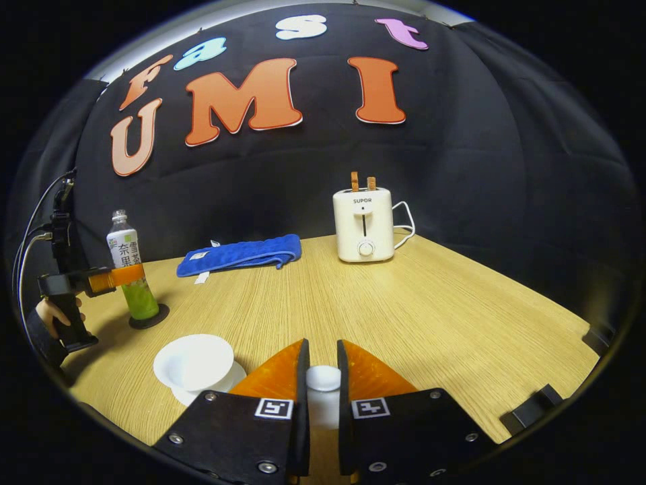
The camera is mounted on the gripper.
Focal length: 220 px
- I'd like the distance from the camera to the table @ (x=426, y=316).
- around 24 cm
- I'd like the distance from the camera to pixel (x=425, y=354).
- around 17 cm
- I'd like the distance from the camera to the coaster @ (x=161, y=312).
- around 29 cm
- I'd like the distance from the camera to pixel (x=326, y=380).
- around 9 cm
